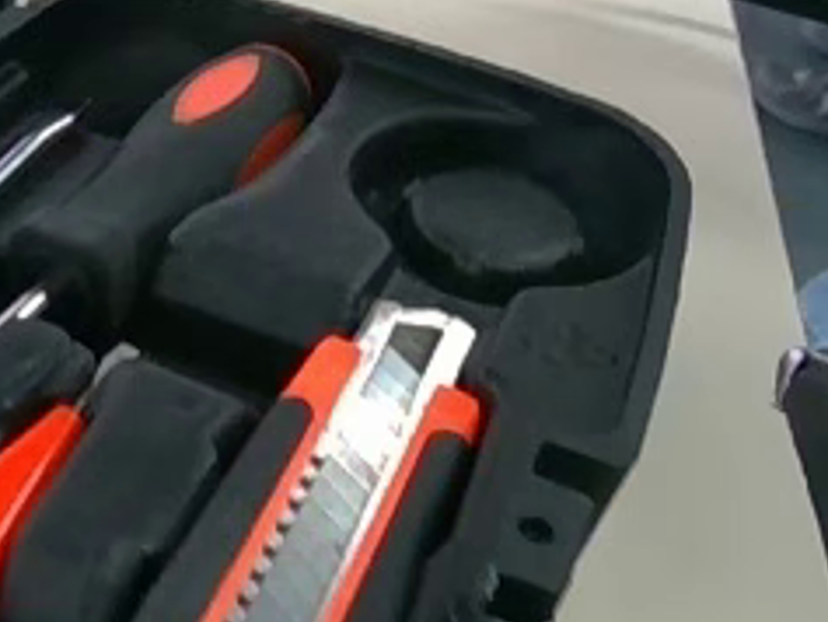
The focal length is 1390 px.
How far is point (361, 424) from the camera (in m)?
0.204
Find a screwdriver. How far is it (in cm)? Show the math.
Position in the image: (232, 120)
Opposite edges: (30, 224), (121, 315)
Apparent size = √((121 − 30)² + (315 − 224)²) = 129 px
True size ≈ 2.2 cm
Distance = focal length × true size ÷ apparent size = 1390 × 2.2 ÷ 129 = 23.7 cm
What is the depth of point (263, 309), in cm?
22.6
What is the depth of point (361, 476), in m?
0.195
